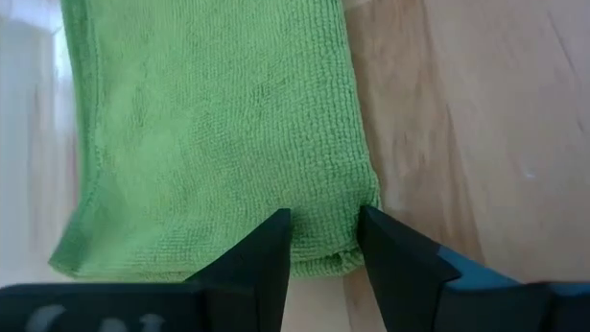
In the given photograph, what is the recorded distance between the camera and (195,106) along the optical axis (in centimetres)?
13.6

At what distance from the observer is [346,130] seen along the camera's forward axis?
0.339 feet

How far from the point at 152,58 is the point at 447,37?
0.130 metres

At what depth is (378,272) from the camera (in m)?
0.088

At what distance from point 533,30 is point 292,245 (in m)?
0.096

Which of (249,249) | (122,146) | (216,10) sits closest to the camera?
(249,249)

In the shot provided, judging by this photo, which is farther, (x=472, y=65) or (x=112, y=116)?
(x=112, y=116)

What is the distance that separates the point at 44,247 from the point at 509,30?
247mm

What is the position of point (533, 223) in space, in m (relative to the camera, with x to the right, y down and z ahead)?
(0.065, 0.015, 0.083)

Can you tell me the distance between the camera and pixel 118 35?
0.534 feet

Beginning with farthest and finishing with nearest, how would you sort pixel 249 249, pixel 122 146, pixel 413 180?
1. pixel 122 146
2. pixel 413 180
3. pixel 249 249

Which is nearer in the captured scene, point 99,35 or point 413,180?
point 413,180

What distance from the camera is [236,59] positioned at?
0.415ft

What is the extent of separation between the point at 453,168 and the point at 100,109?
0.173 meters

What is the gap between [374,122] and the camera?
4.03 inches

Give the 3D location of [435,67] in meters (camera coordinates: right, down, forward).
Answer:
(0.044, -0.031, 0.096)

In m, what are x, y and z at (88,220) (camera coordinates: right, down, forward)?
(-0.110, 0.029, 0.164)

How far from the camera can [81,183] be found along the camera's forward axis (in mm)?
166

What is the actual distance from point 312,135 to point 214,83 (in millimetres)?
52

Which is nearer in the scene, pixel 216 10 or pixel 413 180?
pixel 413 180

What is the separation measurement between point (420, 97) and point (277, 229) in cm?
6.0

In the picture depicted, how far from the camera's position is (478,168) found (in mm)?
89

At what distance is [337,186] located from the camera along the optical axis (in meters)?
0.103
